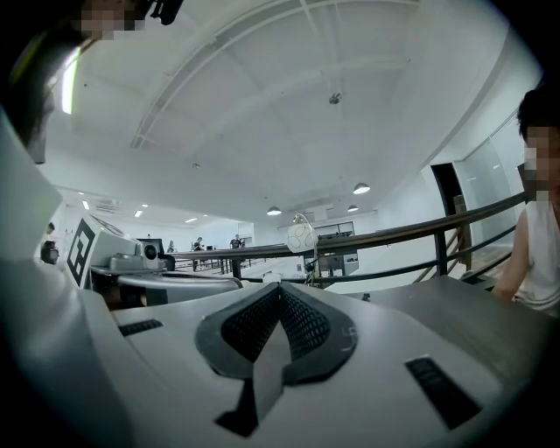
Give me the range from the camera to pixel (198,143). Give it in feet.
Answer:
8.4 ft
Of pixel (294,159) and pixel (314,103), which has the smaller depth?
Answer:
Pixel (314,103)
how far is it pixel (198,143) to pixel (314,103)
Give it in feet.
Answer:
8.9 ft
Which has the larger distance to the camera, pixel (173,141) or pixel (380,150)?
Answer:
Pixel (380,150)
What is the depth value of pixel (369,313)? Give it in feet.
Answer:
0.2 ft
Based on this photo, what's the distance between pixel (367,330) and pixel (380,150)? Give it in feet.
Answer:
15.0 ft
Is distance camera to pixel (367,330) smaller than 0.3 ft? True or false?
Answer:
True
